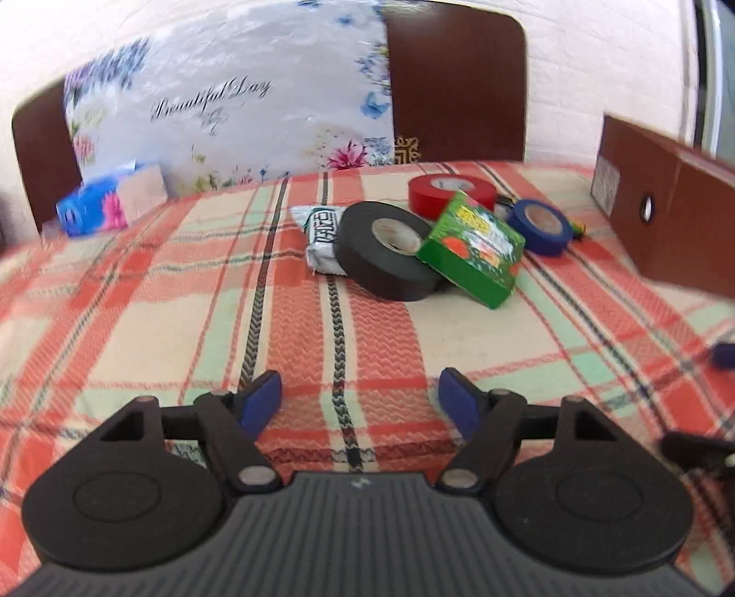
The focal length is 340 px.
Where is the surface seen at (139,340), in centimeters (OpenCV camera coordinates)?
(-14.1, 2.7, 19.0)

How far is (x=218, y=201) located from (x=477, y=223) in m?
0.295

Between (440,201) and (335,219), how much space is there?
0.079m

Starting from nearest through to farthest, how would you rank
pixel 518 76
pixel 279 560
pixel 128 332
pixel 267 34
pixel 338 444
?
1. pixel 279 560
2. pixel 338 444
3. pixel 128 332
4. pixel 267 34
5. pixel 518 76

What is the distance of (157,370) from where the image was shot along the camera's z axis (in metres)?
0.169

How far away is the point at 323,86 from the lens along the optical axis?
0.385 meters

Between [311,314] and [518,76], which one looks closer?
[311,314]

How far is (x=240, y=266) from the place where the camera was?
9.87 inches

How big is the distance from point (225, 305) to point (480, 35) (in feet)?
1.558

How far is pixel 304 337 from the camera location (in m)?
0.187

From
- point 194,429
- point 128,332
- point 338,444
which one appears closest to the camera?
point 194,429

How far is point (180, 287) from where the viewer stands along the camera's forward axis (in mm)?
234

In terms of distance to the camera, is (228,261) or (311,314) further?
(228,261)

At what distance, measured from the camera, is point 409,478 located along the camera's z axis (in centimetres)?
6.1

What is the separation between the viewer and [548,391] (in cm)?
14.5

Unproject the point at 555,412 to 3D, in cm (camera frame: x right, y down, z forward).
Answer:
(5.6, 3.2, 8.2)

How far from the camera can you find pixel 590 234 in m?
0.274

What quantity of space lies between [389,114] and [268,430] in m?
0.421

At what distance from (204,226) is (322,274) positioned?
162 mm

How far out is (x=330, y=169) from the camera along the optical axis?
1.481ft

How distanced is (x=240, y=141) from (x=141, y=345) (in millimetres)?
333

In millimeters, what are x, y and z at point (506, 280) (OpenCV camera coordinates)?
(90, -11, 194)

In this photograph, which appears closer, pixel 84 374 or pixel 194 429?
pixel 194 429
